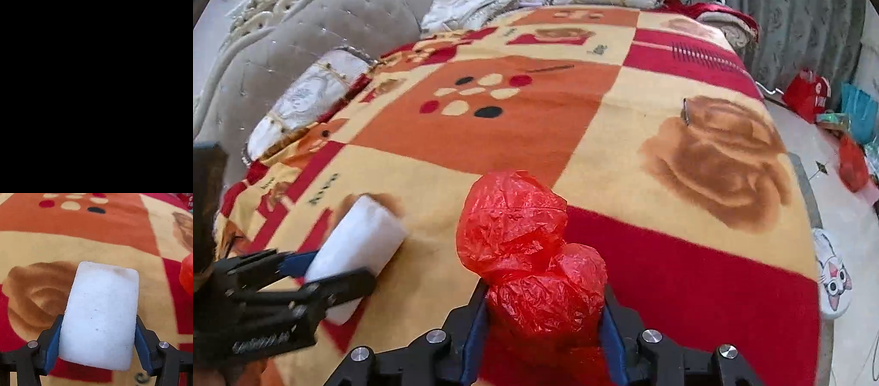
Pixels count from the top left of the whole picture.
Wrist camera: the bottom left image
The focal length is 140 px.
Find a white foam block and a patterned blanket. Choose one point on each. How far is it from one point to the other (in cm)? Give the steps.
White foam block: pixel (101, 315), depth ≈ 10.1 cm
Patterned blanket: pixel (54, 232), depth ≈ 19.4 cm
Gap in the image plane ≈ 12.3 cm
Depth gap = 19.4 − 10.1 = 9.3 cm
Straight-line distance = √(gap in the image plane² + depth gap²) = √(12.3² + 9.3²) = 15.4 cm
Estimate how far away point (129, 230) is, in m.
0.225
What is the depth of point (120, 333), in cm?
9.6
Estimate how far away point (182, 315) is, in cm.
15.9
